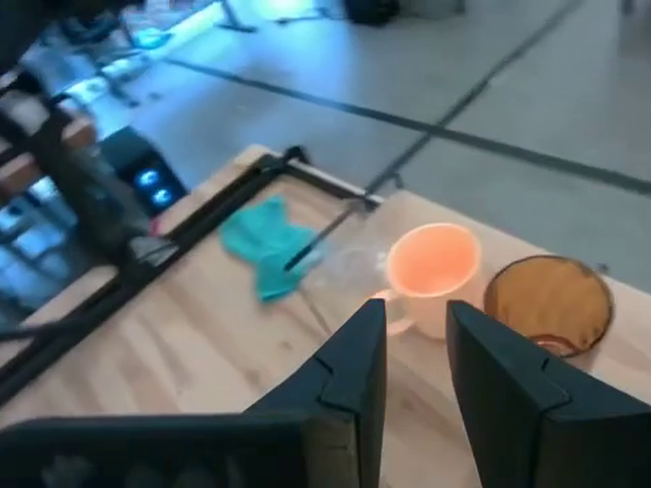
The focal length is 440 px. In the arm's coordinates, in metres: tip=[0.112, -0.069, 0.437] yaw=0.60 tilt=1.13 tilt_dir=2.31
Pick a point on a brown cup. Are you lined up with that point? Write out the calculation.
Brown cup: pixel (548, 305)
Where the gripper would land if lowered vertically: below the picture
Gap right in the picture ≈ 0.060 m
Gap up in the picture ≈ 0.141 m
Picture right, in the arm's axes = (cos(yaw), sin(yaw)) = (cos(0.60), sin(0.60)) = (0.825, 0.565)
Picture up, in the arm's axes = (-sin(yaw), cos(yaw)) = (-0.565, 0.825)
Move = gap right × picture right + gap up × picture up = 0.060 × (0.825, 0.565) + 0.141 × (-0.565, 0.825) = (-0.030, 0.150) m
Target = tip + move = (0.112, -0.069) + (-0.030, 0.150) = (0.082, 0.081) m
Length of the move = √((-0.030)² + 0.150²) = 0.153 m
Lined up (within 0.02 m)? 0.153 ≥ 0.02, so no
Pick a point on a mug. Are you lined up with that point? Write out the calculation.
Mug: pixel (430, 265)
Where the gripper would land if lowered vertically: below the picture
Gap right in the picture ≈ -0.032 m
Gap up in the picture ≈ 0.222 m
Picture right, in the arm's axes = (cos(yaw), sin(yaw)) = (cos(0.60), sin(0.60)) = (0.825, 0.565)
Picture up, in the arm's axes = (-sin(yaw), cos(yaw)) = (-0.565, 0.825)
Move = gap right × picture right + gap up × picture up = -0.032 × (0.825, 0.565) + 0.222 × (-0.565, 0.825) = (-0.152, 0.165) m
Target = tip + move = (0.112, -0.069) + (-0.152, 0.165) = (-0.040, 0.096) m
Length of the move = √((-0.152)² + 0.165²) = 0.224 m
Lined up (within 0.02 m)? 0.224 ≥ 0.02, so no
